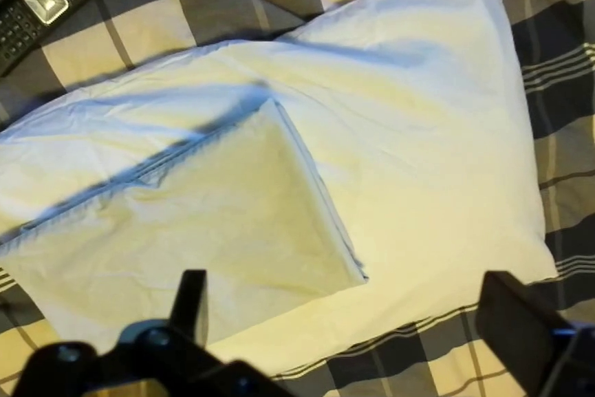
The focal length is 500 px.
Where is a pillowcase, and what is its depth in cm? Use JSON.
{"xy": [221, 209], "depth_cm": 56.2}
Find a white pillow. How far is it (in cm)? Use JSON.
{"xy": [393, 82], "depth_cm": 53.4}
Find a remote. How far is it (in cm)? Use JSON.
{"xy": [25, 18], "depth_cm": 51.8}
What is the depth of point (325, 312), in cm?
64.8
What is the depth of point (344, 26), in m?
0.542
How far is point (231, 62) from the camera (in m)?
0.539
